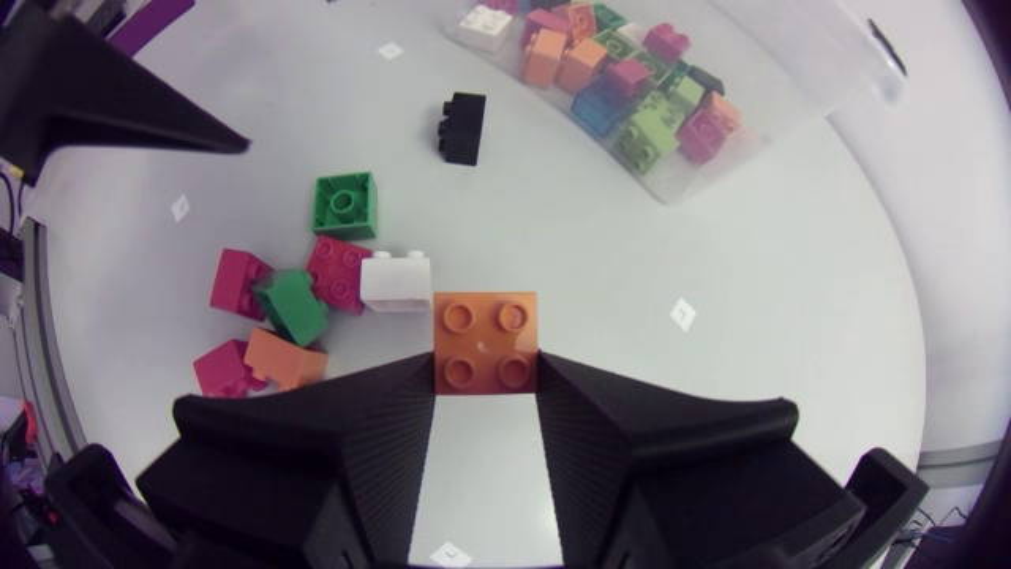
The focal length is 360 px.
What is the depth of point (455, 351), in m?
0.103
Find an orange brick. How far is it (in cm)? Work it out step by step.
Pixel: (487, 340)
Endpoints: (433, 342), (536, 342)
Apparent size = 536 - 433 = 103 px
True size ≈ 3.0 cm
Distance from the camera = focal length * true size / apparent size = 360 * 3.0 / 103 = 10.5 cm
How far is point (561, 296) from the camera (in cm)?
19.4
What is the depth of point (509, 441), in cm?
16.8
